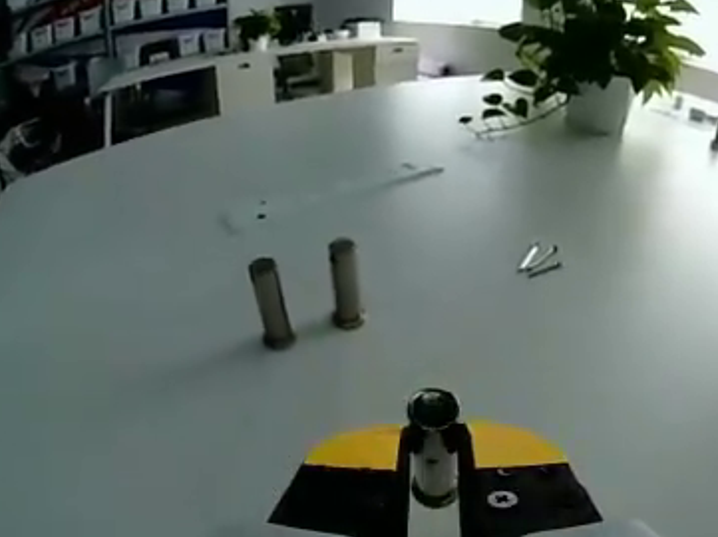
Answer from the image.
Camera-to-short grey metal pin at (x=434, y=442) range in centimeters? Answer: 10.8 centimeters.
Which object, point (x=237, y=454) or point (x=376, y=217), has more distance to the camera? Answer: Point (x=376, y=217).
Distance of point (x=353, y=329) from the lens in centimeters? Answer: 31.0 centimeters.
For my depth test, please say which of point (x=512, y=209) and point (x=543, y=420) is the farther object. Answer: Point (x=512, y=209).
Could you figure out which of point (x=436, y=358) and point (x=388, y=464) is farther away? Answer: Point (x=436, y=358).
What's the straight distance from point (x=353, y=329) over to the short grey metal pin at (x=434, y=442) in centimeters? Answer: 20.3 centimeters.
